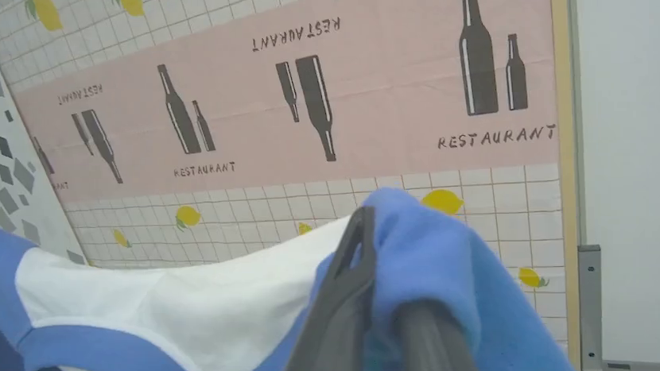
- What's the z-distance of pixel column 592, row 11 from the camera?
A. 0.615 m B. 0.320 m
- A
- I need to know which is nearer the camera, pixel column 31, row 117 or pixel column 166, row 98.
A. pixel column 31, row 117 B. pixel column 166, row 98
- B
- How far does pixel column 638, row 98 lie from the point of view of this shot?
A. 0.195 m B. 0.627 m C. 0.350 m
- B
- I'm wondering how far pixel column 91, row 4 is from pixel column 638, row 98.
A. 0.287 m B. 1.070 m C. 0.554 m
- B
- Does pixel column 91, row 4 or pixel column 388, row 143 sit farther from the camera?
A. pixel column 91, row 4 B. pixel column 388, row 143
- A
